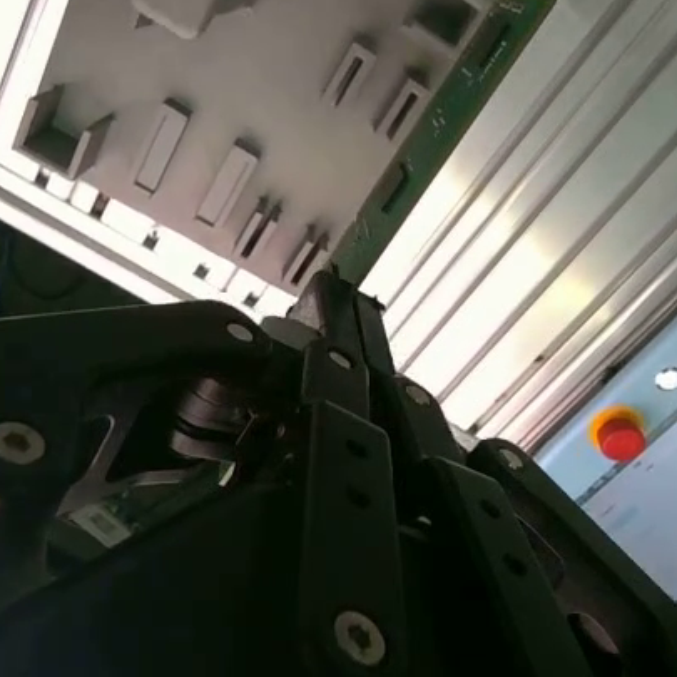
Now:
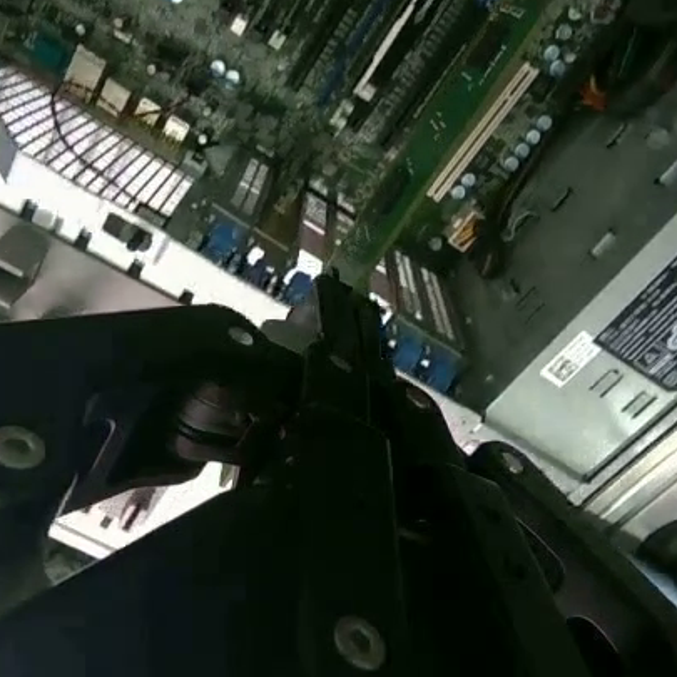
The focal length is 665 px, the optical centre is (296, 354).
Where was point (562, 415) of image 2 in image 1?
out of view
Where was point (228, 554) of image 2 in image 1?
on the gripper
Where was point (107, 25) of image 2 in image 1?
out of view
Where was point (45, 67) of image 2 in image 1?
out of view
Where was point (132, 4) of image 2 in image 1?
out of view
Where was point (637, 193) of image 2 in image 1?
out of view
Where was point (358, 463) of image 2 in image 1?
on the gripper
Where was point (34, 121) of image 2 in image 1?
out of view
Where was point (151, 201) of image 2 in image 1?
out of view
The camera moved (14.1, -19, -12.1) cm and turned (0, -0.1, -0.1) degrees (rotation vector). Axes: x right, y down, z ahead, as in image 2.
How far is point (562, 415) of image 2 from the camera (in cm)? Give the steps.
Same point in image 1: out of view, so can't triangulate
Estimated depth ≈ 29.7 cm
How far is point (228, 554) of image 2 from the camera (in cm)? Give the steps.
Same point in image 1: it moves with the camera, so can't triangulate
Estimated depth ≈ 7.6 cm
